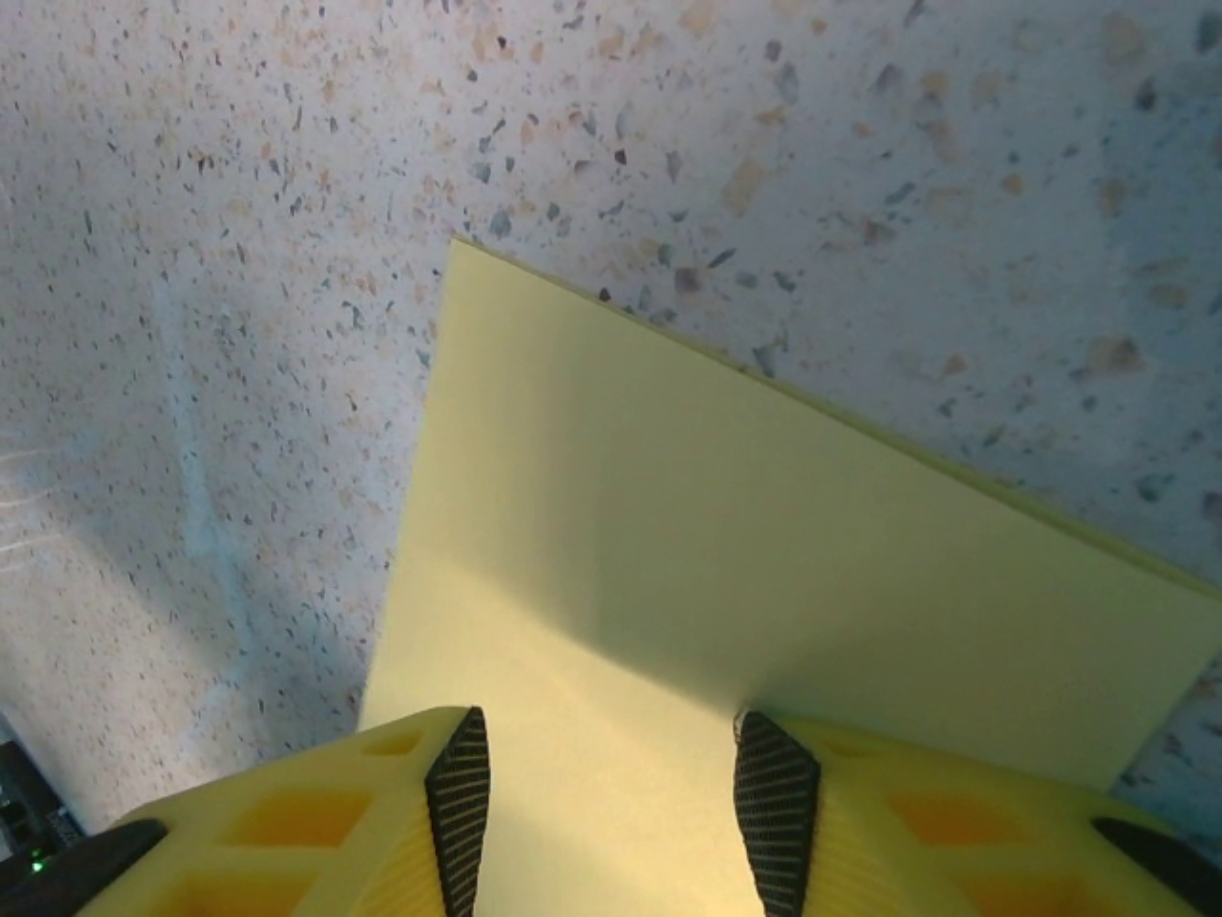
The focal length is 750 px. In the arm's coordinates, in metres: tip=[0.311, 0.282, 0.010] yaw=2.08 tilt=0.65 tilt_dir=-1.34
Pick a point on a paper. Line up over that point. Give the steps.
Paper: at (652, 545)
Where the gripper would land: (660, 712)
Offset right in the image ≈ -0.002 m
Offset up in the image ≈ 0.023 m
Image right, in the arm's axes = (cos(yaw), sin(yaw)) = (cos(2.08), sin(2.08)) = (-0.487, 0.873)
Image up, in the arm's axes = (-sin(yaw), cos(yaw)) = (-0.873, -0.487)
Move = offset right × image right + offset up × image up = -0.002 × (-0.487, 0.873) + 0.023 × (-0.873, -0.487) = (-0.019, -0.013) m
New position = tip + move = (0.311, 0.282) + (-0.019, -0.013) = (0.292, 0.269) m
Distance to move = √((-0.019)² + (-0.013)²) = 0.023 m
Lined up already (within 0.02 m)? 0.023 ≥ 0.02, so no
